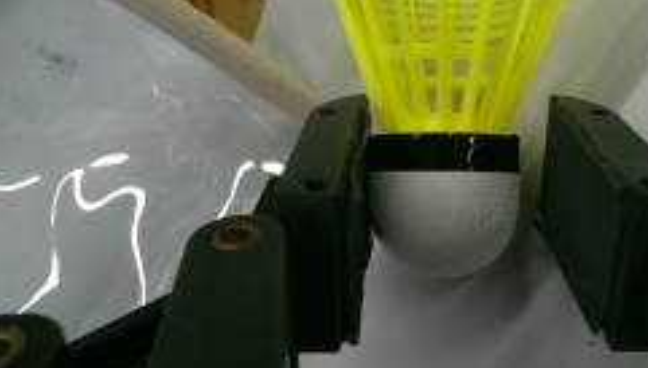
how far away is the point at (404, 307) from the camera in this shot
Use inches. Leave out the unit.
4.3
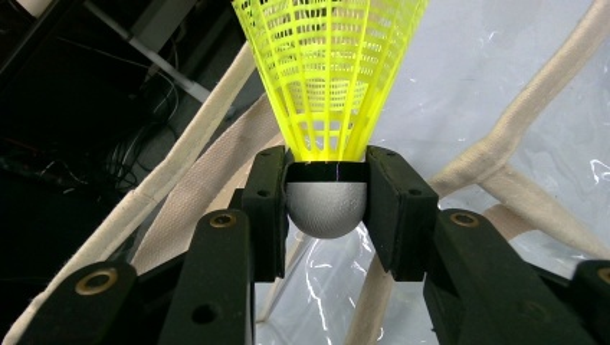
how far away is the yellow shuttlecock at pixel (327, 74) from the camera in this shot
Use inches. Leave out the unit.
3.0
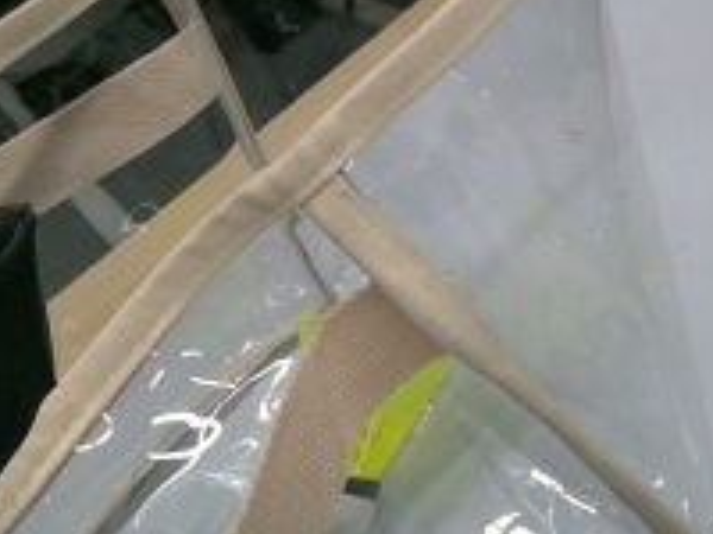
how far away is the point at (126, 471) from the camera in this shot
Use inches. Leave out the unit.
13.7
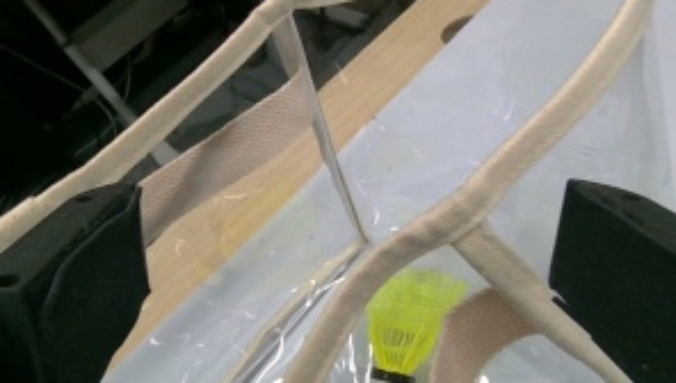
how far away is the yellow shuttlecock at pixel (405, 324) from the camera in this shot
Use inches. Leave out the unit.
11.0
